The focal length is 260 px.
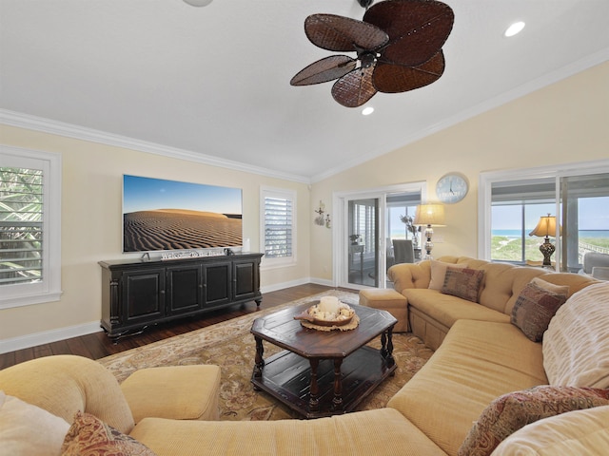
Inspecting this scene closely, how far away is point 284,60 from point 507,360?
288 cm

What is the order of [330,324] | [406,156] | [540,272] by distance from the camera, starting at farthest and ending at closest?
[406,156] > [540,272] > [330,324]

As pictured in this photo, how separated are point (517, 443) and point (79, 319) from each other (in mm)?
3992

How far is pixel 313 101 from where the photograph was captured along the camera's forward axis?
3.11 metres

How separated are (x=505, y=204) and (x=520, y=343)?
266 centimetres

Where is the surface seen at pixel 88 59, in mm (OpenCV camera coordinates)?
(-1764, -1376, 2127)

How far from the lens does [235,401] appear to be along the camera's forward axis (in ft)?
6.13

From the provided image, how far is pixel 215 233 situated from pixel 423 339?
3.22 m

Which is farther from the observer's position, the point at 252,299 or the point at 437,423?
the point at 252,299

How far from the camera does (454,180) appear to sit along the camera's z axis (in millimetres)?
3957

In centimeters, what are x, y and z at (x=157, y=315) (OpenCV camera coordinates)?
(-176, 106, 313)

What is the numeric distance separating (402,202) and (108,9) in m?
4.52

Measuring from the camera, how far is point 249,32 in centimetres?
209

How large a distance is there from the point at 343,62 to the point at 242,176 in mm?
3285

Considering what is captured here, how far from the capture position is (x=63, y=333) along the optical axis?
2.93 m

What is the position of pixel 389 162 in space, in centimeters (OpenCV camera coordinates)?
(154, -118, 471)

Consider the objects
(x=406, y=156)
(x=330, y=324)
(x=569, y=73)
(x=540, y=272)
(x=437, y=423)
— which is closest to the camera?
(x=437, y=423)

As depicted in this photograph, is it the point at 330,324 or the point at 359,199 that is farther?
the point at 359,199

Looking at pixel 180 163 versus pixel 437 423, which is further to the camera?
pixel 180 163

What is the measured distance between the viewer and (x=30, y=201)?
2.71 meters

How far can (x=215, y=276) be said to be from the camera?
3.71m

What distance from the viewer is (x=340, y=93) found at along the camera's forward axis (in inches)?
80.2

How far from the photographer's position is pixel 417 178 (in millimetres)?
4363
